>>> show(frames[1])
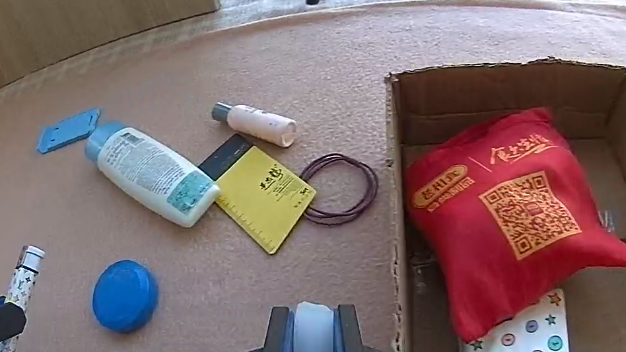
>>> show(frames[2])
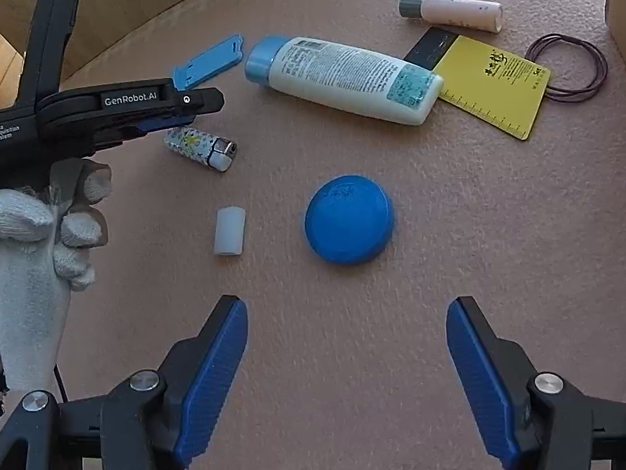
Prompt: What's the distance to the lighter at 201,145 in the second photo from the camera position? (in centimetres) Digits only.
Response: 28.7

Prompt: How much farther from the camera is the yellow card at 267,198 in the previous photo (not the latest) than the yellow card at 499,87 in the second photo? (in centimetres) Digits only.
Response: 5.2

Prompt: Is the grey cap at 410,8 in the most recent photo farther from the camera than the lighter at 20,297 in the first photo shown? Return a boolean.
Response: True

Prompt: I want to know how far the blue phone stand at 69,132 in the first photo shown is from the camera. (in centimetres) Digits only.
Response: 36.1

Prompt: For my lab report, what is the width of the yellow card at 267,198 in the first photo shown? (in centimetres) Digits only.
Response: 5.0

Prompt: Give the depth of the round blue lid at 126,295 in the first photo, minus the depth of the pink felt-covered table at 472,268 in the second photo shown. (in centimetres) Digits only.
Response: 5.3

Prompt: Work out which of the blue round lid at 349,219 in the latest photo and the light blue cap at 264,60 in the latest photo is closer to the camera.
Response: blue round lid

